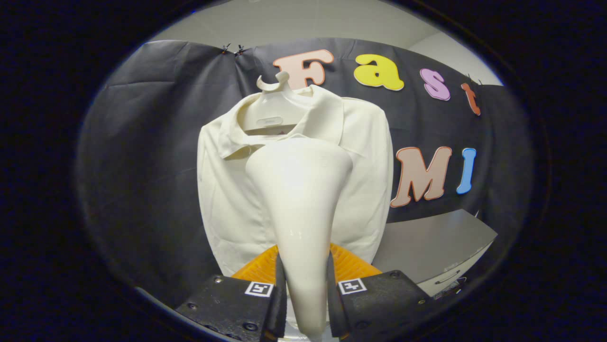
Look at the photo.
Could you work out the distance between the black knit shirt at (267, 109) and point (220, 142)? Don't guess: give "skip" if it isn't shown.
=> skip
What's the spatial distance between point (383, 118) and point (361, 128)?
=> Looks like 5.5 centimetres.
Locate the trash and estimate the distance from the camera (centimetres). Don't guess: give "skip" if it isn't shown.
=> skip
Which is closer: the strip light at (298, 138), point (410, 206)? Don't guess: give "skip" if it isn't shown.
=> skip
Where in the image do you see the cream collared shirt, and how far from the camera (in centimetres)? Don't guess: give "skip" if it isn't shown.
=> (227, 199), 25.8 centimetres
